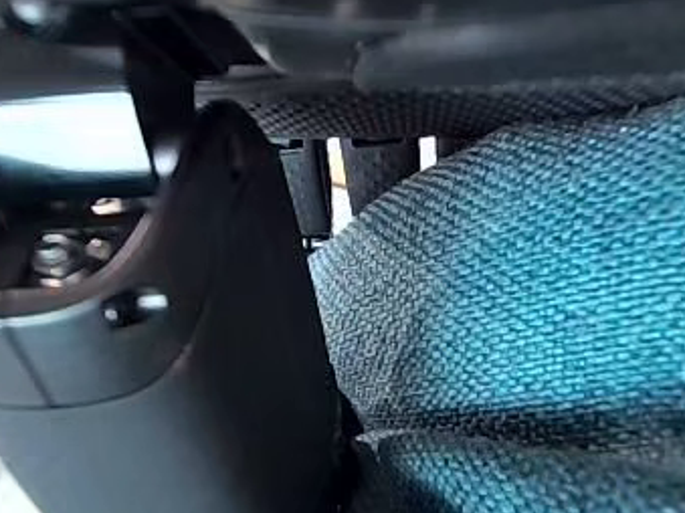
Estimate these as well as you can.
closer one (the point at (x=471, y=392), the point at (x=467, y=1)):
the point at (x=467, y=1)
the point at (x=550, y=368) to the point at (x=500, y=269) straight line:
0.6 inches
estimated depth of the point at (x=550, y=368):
2.7 inches
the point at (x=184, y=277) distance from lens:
2.1 inches
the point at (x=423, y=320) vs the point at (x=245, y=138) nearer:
the point at (x=245, y=138)
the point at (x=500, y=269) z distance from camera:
3.0 inches
